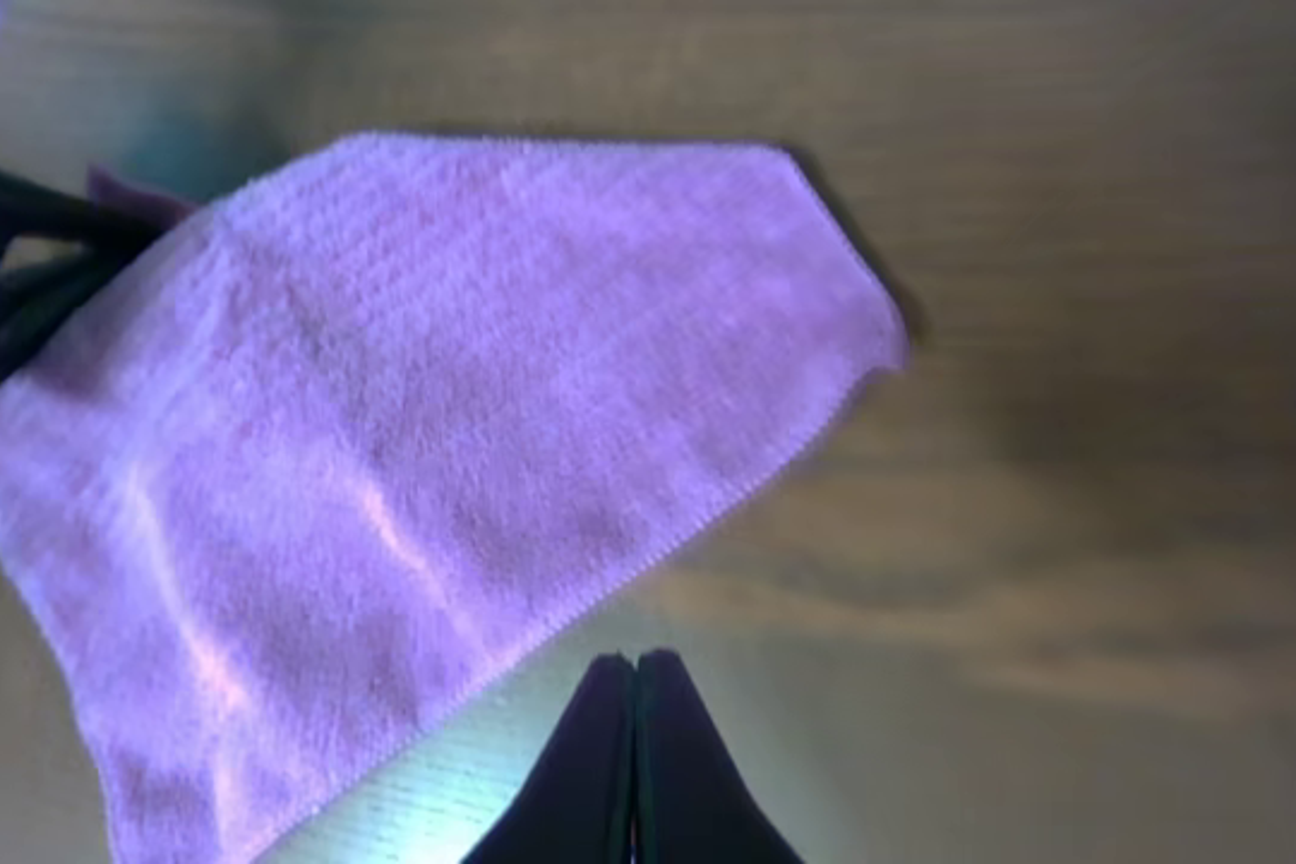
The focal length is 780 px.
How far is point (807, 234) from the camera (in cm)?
22.4
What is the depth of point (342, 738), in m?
0.228
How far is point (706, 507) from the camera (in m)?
0.214
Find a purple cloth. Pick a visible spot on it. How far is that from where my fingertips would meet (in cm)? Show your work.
Where the fingertips would meet: at (627, 714), depth ~ 9.5 cm
Purple cloth: at (474, 356), depth ~ 23.9 cm
Ahead = object depth - fingertip depth = 23.9 - 9.5 = 14.4 cm
Right of the fingertips ~ -4.7 cm
Down from the fingertips ~ -5.7 cm
Distance = sqrt(ahead**2 + right**2 + down**2) = sqrt(14.4**2 + (-4.7)**2 + (-5.7)**2) = 16.2 cm
